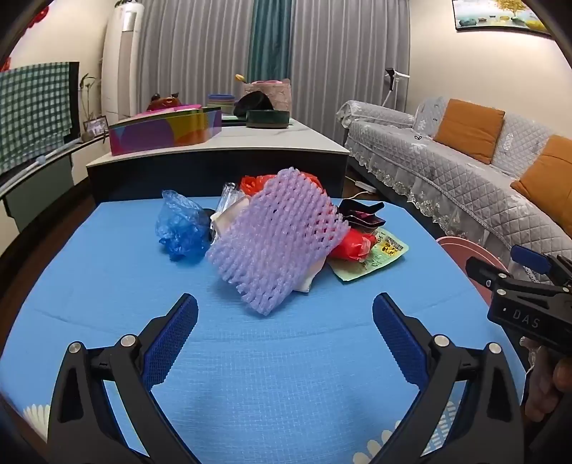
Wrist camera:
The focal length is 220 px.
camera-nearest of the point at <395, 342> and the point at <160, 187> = the point at <395, 342>
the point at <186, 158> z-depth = 36.8 cm
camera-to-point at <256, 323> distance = 19.7 cm
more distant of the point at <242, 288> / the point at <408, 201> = the point at <408, 201>
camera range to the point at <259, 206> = 21.9 cm
